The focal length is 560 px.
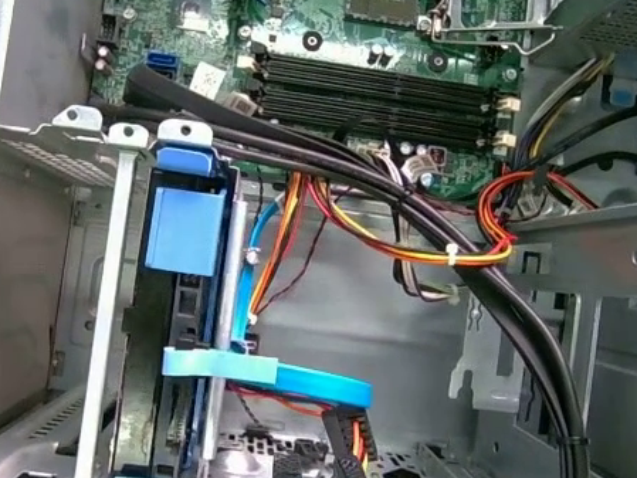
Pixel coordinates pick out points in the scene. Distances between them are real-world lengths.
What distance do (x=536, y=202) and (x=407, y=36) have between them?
0.407ft

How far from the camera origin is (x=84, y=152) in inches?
8.22

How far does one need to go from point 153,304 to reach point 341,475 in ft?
0.261

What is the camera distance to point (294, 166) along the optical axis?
25.6cm

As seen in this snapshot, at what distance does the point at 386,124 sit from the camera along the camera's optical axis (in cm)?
32.3

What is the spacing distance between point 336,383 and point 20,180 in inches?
6.63

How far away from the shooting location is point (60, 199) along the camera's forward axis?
0.297 meters

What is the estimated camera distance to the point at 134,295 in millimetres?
177

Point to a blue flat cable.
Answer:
[273, 370]

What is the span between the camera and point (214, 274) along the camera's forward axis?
7.24 inches

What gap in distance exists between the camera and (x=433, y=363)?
1.131 ft

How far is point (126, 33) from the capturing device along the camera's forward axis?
1.034 feet

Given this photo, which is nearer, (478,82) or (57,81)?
(57,81)

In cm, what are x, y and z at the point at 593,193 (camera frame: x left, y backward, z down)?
(-16.8, -35.4, -2.8)

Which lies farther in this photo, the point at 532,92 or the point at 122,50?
the point at 532,92

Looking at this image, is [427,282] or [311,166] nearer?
[311,166]

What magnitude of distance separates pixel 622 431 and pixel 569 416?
1.9 cm

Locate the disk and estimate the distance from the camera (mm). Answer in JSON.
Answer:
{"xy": [183, 230], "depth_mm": 176}

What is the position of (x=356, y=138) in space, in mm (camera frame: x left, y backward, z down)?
(-21, -319, -56)
